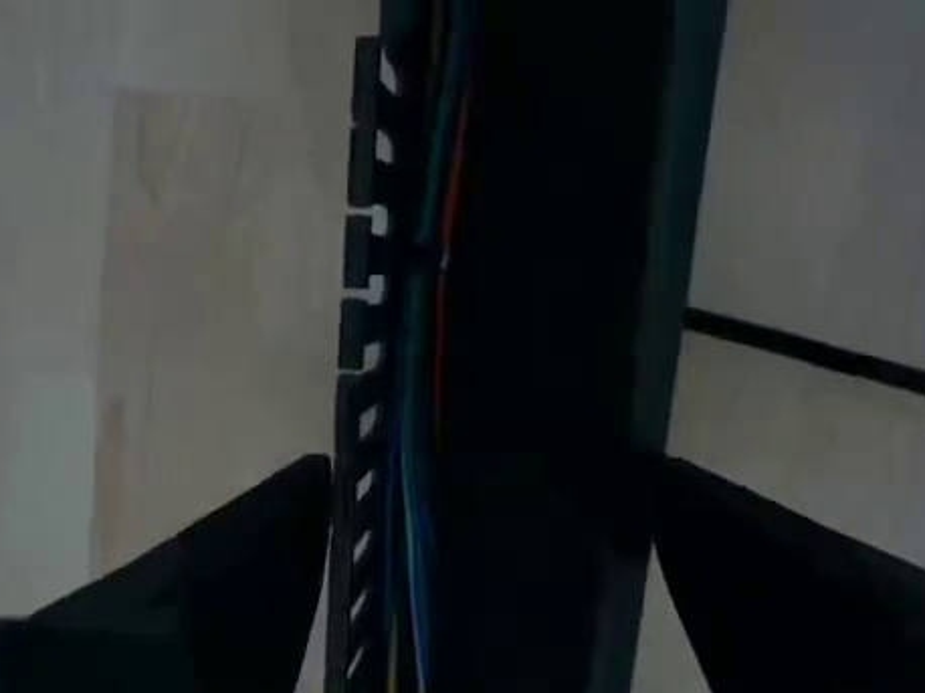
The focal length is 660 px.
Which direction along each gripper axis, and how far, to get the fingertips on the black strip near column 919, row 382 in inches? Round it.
Move the gripper 4 inches to the right, 0 inches up and 2 inches forward.

